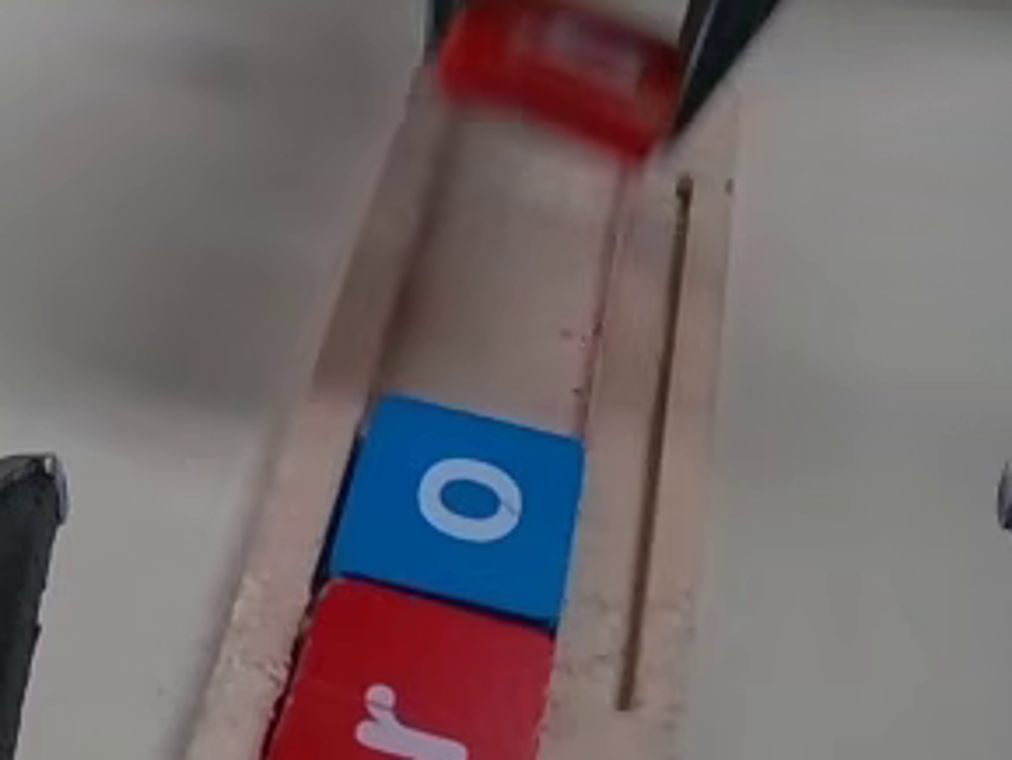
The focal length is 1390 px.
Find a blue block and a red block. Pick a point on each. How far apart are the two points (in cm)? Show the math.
Blue block: pixel (460, 509), depth ≈ 17.5 cm
Red block: pixel (404, 733), depth ≈ 15.6 cm
Gap across the image ≈ 2.5 cm
Depth gap = 17.5 - 15.6 = 1.9 cm
Straight-line distance = sqrt(gap across the image^2 + depth gap^2) = sqrt(2.5^2 + 1.9^2) = 3.1 cm
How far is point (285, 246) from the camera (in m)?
0.220
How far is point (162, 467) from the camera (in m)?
0.190
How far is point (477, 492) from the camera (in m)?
0.177
